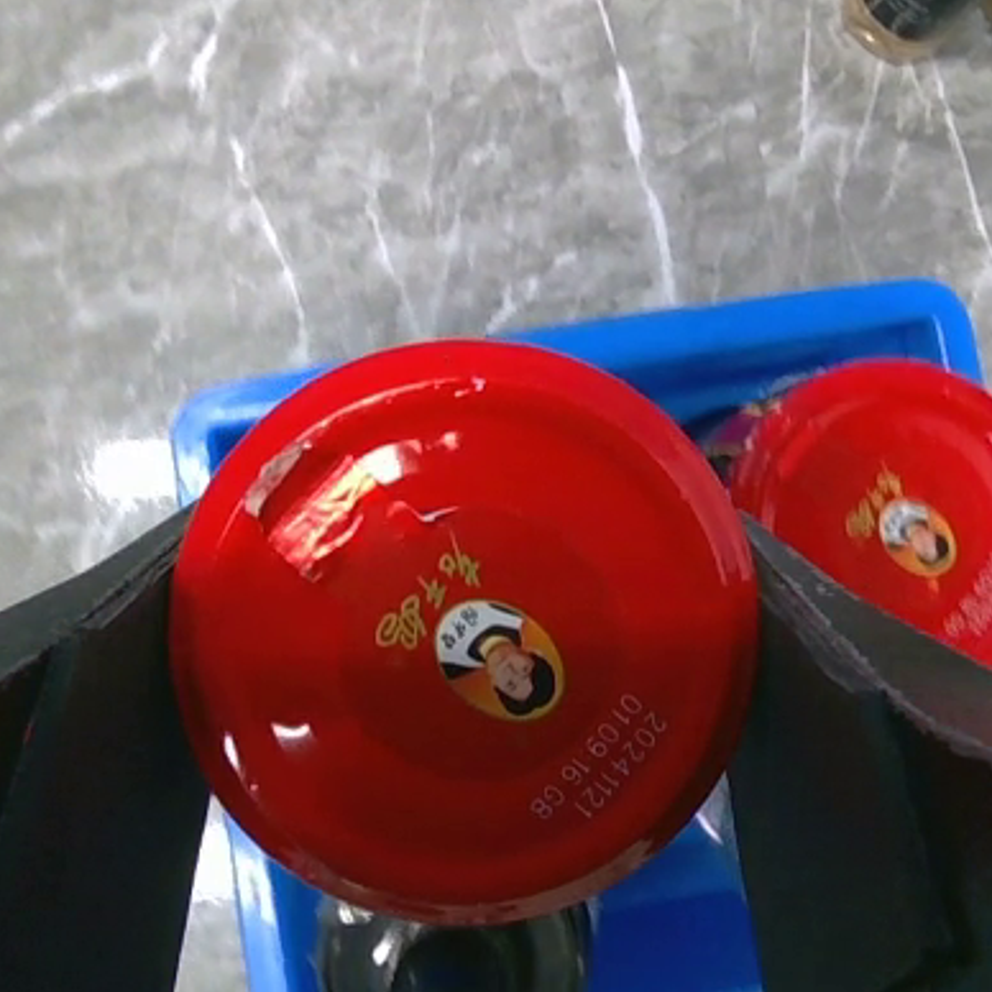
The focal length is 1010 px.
Operator: Could you tell me the width of the red-capped jar at 461,627? [cm] Just the number.
Robot: 6.5
